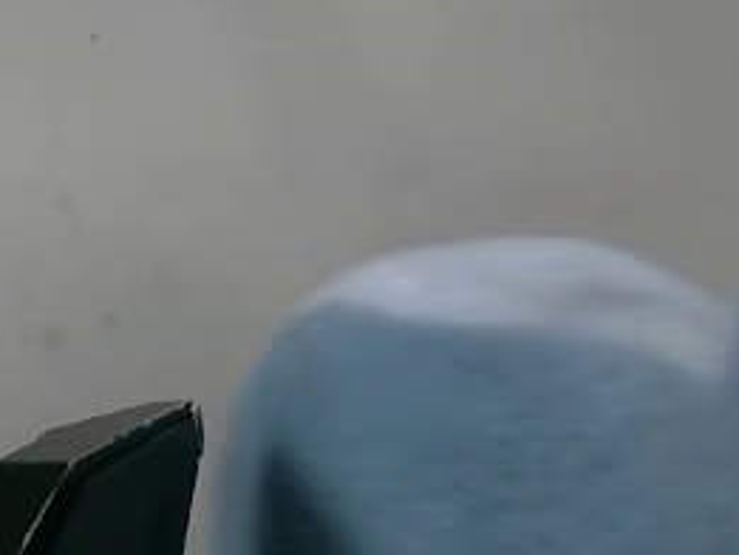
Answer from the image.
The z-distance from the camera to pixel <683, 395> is 9.7 cm.
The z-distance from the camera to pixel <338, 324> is 10.7 cm.
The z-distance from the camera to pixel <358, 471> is 9.8 cm.
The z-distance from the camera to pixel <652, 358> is 9.9 cm.
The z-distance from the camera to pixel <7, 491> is 7.8 cm.
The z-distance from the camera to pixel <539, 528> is 9.3 cm.
